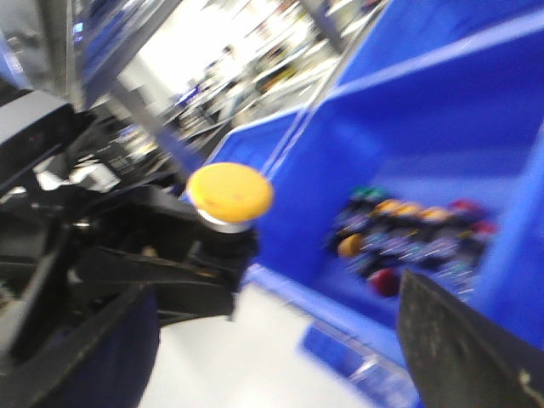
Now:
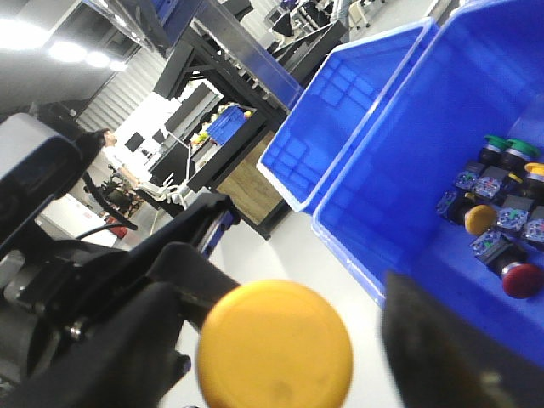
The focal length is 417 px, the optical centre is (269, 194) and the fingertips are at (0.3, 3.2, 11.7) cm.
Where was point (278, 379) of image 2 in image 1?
[235, 193]
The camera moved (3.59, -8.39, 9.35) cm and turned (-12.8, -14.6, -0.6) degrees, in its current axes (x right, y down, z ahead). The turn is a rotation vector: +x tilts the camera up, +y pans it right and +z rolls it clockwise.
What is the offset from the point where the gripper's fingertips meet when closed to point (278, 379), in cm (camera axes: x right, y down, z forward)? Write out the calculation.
Match in image 1: (235, 193)
Lens distortion: small
Corrected for the turn = (235, 193) rotated by (12.8, 14.6, 0.6) degrees = (344, 97)
Parallax in y = 97 - 379 = -282 px
Pixels from centre = 97 - 194 = -97 px
Depth = (focal length · move down - pixels from centre · move ahead) / parallax = (417 · (-8.39) - (-97) · 9.35) / (-282) = (-3498.63 - (-906.95)) / (-282) = -2591.68 / (-282) = 9.2 cm
Right of the camera = (x - centre x) · depth / focal length = (278 - 269) · 9.2 / 417 = 0.2 cm
Down from the camera = (y - centre y) · depth / focal length = (379 - 194) · 9.2 / 417 = 4.1 cm
Offset = (right, down, depth) - fingertips = (0.2, 4.1, 9.2) - (0.3, 3.2, 11.7) = (-0.1, 0.9, -2.5) cm
If I closed now, would that point be between the fingertips? maybe
